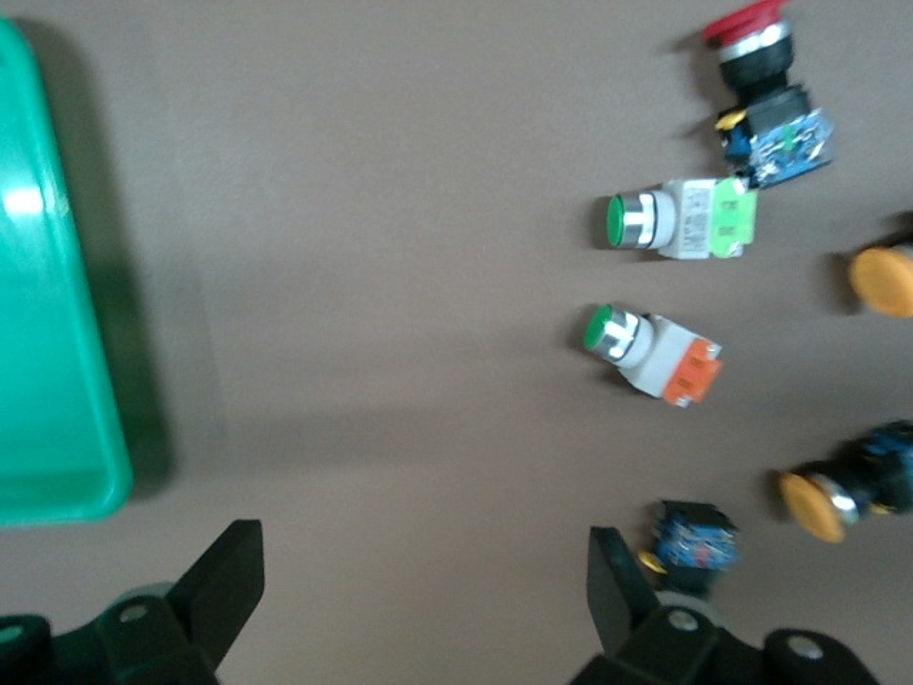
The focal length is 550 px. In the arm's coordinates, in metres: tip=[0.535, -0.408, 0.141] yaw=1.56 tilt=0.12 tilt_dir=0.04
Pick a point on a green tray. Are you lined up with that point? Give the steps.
Green tray: pixel (64, 464)
Going straight down, the gripper lands at: (440, 406)
Offset right in the image: about -0.217 m
Offset up in the image: about -0.030 m
Image right, in the arm's axes = (cos(yaw), sin(yaw)) = (cos(1.56), sin(1.56)) = (0.011, 1.000)
Image up, in the arm's axes = (-sin(yaw), cos(yaw)) = (-1.000, 0.011)
Move = offset right * image right + offset up * image up = -0.217 * (0.011, 1.000) + (-0.030) * (-1.000, 0.011) = (0.028, -0.217) m
New position = tip + move = (0.535, -0.408) + (0.028, -0.217) = (0.563, -0.625) m
Length of the move = sqrt(0.028^2 + (-0.217)^2) = 0.219 m
Lined up (within 0.02 m)? 0.219 >= 0.02, so no
